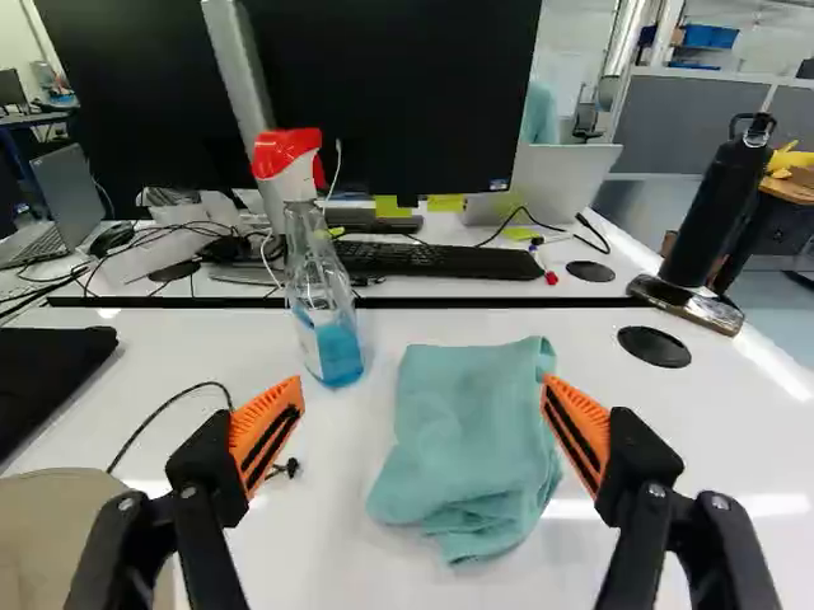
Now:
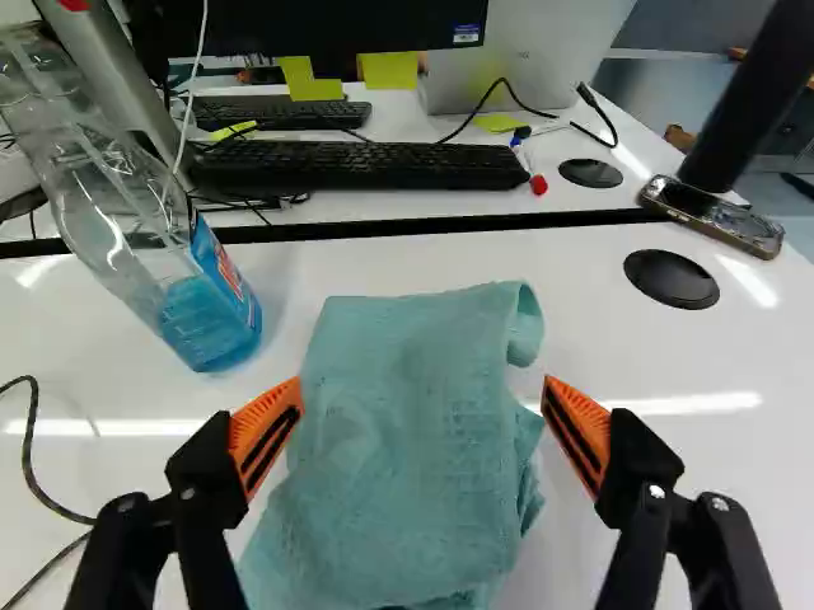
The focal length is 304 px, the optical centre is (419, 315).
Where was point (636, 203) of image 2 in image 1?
[625, 294]
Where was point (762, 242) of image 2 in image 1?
[726, 323]
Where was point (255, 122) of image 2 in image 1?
[344, 228]
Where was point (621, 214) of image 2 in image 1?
[614, 300]
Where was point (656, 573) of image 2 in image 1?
on the gripper
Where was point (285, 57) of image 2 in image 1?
[381, 196]
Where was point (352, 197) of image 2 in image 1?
[416, 281]
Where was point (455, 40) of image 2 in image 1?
[491, 188]
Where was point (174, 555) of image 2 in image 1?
[322, 493]
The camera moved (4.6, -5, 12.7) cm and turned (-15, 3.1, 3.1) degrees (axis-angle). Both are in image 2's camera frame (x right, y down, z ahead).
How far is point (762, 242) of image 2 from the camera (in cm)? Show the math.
In image 1: (726, 323)
Lens distortion: too large to triangulate
Depth by eye ~ 33.9 cm
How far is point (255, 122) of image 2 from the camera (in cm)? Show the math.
In image 1: (344, 228)
Lens distortion: small
With the camera's turn undone = (344, 228) rotated by (15, -3.1, -3.1) degrees = (308, 136)
Parallax in x = 308 - 255 = 53 px
Pixels from centre = 308 - 419 = -111 px
Depth = (focal length * move right - pixels from centre * move ahead) / parallax = (304 * 4.6 - (-111) * 12.7) / 53 = (1398.4 - (-1409.7)) / 53 = 2808.1 / 53 = 53.0 cm
